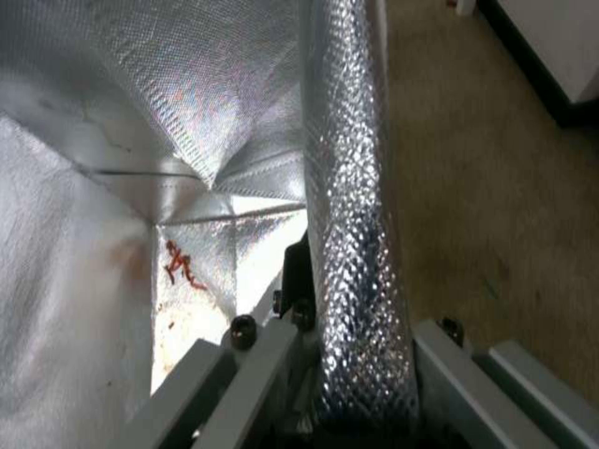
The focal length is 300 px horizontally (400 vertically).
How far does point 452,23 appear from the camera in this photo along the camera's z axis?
3.279 feet

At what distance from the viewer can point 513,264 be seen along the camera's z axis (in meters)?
0.651

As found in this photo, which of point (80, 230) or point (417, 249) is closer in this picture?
point (80, 230)

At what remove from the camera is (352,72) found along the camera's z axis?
3.52 inches

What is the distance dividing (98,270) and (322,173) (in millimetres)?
251

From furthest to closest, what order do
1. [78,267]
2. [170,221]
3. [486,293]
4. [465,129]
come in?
[465,129], [486,293], [170,221], [78,267]

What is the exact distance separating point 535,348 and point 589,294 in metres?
0.170

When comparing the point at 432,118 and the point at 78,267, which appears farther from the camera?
the point at 432,118

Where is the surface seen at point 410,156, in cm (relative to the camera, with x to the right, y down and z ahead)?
(28.8, -13.5, 77.8)

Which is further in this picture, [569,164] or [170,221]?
[569,164]

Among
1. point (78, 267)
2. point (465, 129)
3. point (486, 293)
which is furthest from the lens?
point (465, 129)

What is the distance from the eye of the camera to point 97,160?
231mm

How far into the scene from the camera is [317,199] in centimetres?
9.0

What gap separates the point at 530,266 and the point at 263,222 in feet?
2.077

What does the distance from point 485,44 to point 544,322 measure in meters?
0.683

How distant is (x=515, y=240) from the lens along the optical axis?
26.57 inches

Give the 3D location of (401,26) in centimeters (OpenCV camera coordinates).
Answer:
(34.2, -50.1, 100.2)

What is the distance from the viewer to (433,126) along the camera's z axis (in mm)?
821

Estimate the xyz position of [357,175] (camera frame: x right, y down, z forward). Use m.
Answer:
(0.016, -0.011, 0.084)

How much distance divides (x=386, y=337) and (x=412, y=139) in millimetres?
798

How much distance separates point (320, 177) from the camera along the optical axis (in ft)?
0.293

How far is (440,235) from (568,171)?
37.7cm

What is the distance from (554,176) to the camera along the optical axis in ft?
2.433
